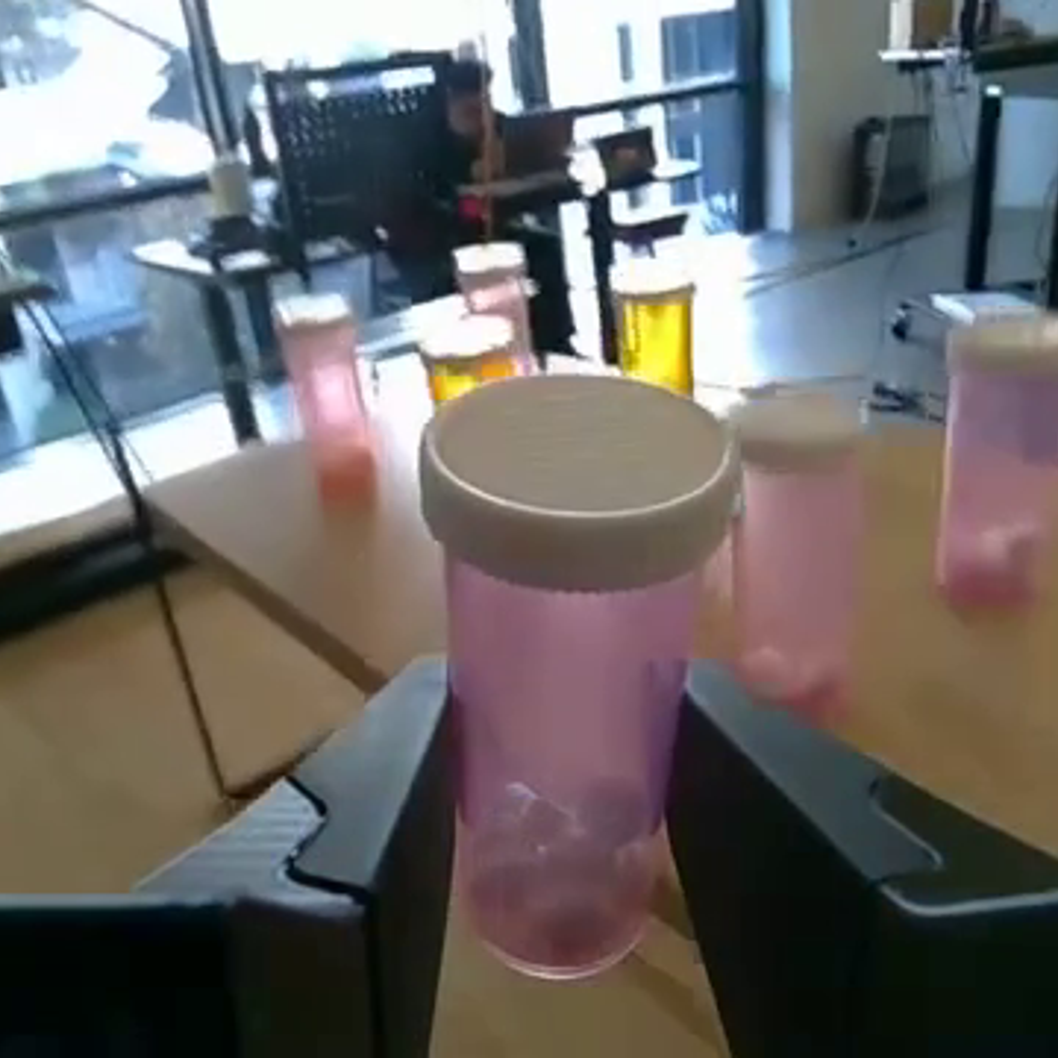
If the lens is focused on the pink medicine bottle at <794, 427>, should I tell the photographer to turn the focus nearer or farther to sharpen the white cap at <580, 465>? Answer: Nearer
If the two objects switched spots, which would shift left in the camera's view, the white cap at <580, 465> or the pink medicine bottle at <794, 427>? Answer: The pink medicine bottle
Would it be a mistake to say the pink medicine bottle at <794, 427> is farther from the camera than the white cap at <580, 465>? Answer: No
Making a two-panel strip of the pink medicine bottle at <794, 427> and the white cap at <580, 465> arranged as they are in the photo, which panel goes on the right, the white cap at <580, 465> or the pink medicine bottle at <794, 427>? Answer: The pink medicine bottle
